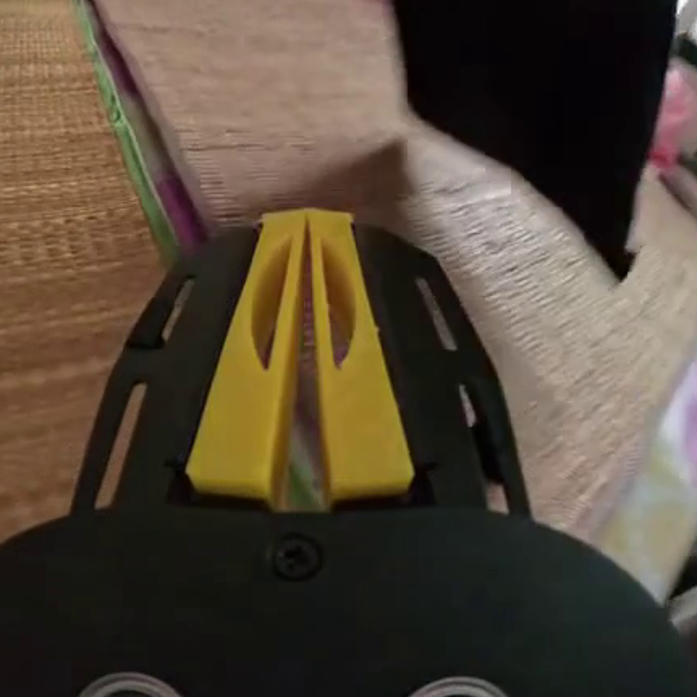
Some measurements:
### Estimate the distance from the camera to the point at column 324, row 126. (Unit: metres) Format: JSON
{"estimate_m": 0.612}

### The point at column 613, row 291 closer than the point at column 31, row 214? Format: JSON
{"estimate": false}

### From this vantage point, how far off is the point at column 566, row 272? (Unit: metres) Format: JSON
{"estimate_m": 0.597}

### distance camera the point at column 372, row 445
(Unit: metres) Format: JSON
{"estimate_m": 0.075}

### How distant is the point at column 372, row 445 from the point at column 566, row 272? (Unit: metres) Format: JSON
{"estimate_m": 0.611}

